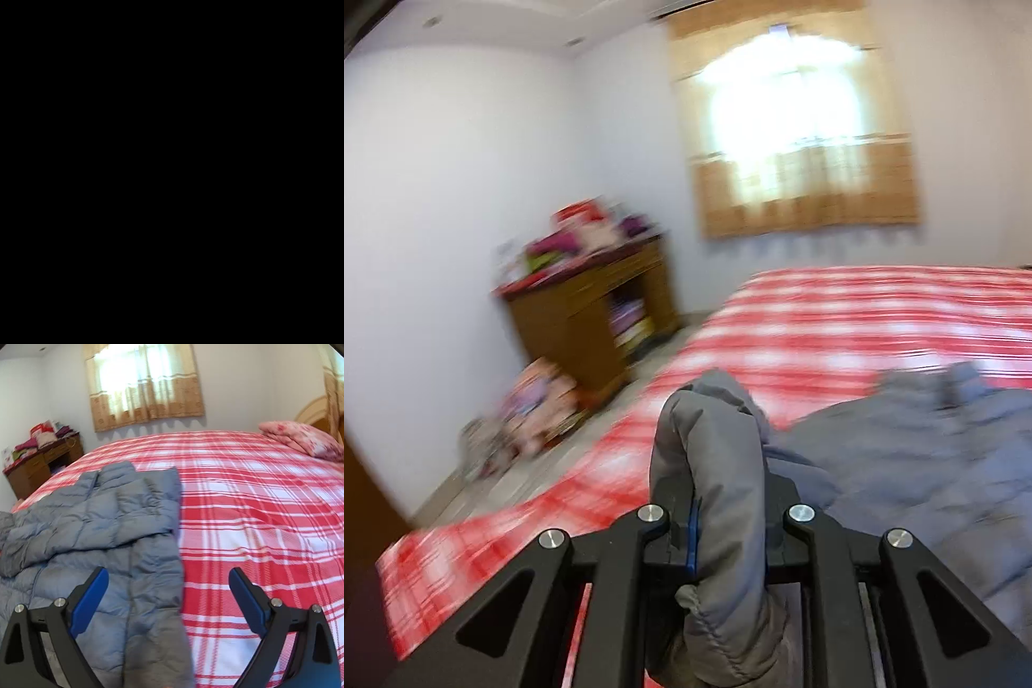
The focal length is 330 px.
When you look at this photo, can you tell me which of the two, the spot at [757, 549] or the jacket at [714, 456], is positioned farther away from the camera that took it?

The jacket at [714, 456]

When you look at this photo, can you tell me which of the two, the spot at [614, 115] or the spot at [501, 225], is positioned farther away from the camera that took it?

The spot at [614, 115]

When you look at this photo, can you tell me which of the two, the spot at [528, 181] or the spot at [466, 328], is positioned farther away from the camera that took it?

The spot at [528, 181]

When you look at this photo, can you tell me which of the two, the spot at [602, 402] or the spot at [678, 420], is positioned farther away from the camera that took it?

The spot at [602, 402]

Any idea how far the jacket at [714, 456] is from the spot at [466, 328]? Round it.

Approximately 189 cm

